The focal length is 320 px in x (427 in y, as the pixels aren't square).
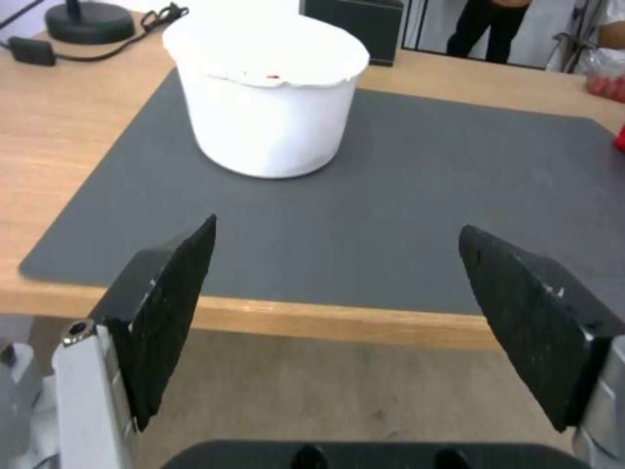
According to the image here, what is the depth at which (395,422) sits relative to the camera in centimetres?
96.5

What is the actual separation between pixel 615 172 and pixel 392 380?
751 mm

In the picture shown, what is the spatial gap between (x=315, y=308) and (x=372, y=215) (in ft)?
0.384

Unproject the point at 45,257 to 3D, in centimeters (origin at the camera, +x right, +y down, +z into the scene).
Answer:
(-20.9, 1.3, 25.2)

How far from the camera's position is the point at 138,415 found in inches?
3.16

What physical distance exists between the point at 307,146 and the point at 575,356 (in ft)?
0.937

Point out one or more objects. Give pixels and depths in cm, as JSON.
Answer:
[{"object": "bowl", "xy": [266, 97], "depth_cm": 29.1}]

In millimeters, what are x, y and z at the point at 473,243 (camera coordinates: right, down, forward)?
(59, 2, 113)

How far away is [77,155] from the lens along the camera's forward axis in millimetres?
347

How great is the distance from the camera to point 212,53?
1.397ft

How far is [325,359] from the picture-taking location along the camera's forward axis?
3.525 ft

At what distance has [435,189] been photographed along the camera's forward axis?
1.235 feet

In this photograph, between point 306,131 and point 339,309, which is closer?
point 339,309

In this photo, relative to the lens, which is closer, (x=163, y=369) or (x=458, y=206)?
(x=163, y=369)

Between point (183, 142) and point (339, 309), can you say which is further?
point (183, 142)

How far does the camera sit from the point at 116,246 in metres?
0.267

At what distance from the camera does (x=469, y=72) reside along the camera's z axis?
711 millimetres

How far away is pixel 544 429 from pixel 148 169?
4.148ft
